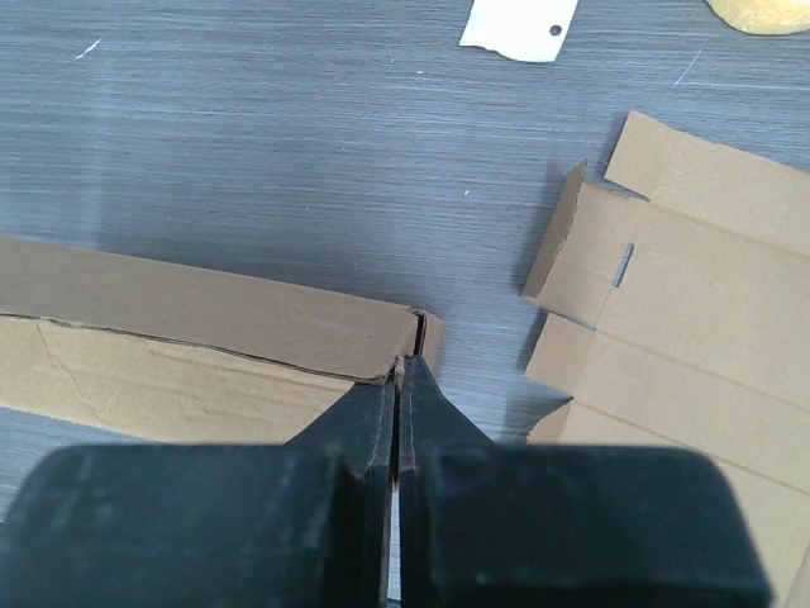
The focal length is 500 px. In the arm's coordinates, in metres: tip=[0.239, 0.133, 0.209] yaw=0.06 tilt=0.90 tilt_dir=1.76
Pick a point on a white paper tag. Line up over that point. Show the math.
White paper tag: pixel (524, 31)
Going straight down, the gripper lands at: (445, 335)
Offset right in the image ~ 0.051 m
Offset up in the image ~ 0.206 m
Image right, in the arm's axes = (cos(yaw), sin(yaw)) = (cos(0.06), sin(0.06)) = (0.998, 0.060)
Image up, in the arm's axes = (-sin(yaw), cos(yaw)) = (-0.060, 0.998)
Move = offset right * image right + offset up * image up = 0.051 * (0.998, 0.060) + 0.206 * (-0.060, 0.998) = (0.039, 0.209) m
New position = tip + move = (0.239, 0.133) + (0.039, 0.209) = (0.278, 0.342) m
Length of the move = sqrt(0.039**2 + 0.209**2) = 0.213 m
Already lined up (within 0.02 m)? 0.213 >= 0.02, so no
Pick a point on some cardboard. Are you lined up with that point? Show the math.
Cardboard: pixel (679, 348)
Going straight down, the gripper lands at: (445, 335)
Offset right in the image ~ 0.153 m
Offset up in the image ~ -0.006 m
Image right, in the arm's axes = (cos(yaw), sin(yaw)) = (cos(0.06), sin(0.06)) = (0.998, 0.060)
Image up, in the arm's axes = (-sin(yaw), cos(yaw)) = (-0.060, 0.998)
Move = offset right * image right + offset up * image up = 0.153 * (0.998, 0.060) + (-0.006) * (-0.060, 0.998) = (0.153, 0.003) m
New position = tip + move = (0.239, 0.133) + (0.153, 0.003) = (0.392, 0.136) m
Length of the move = sqrt(0.153**2 + 0.003**2) = 0.153 m
Lined up (within 0.02 m)? 0.153 >= 0.02, so no
